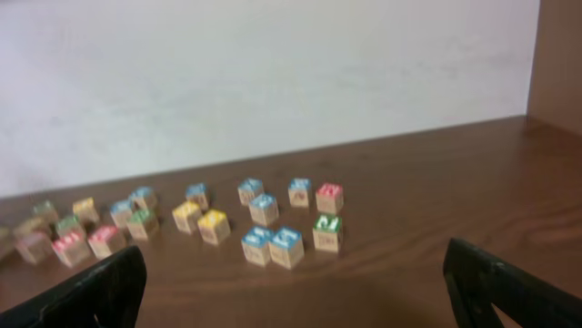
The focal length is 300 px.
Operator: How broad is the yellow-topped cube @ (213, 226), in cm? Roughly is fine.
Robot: 4 centimetres
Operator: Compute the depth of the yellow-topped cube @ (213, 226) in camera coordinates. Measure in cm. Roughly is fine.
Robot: 39 centimetres
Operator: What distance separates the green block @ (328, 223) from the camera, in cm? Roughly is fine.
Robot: 36 centimetres
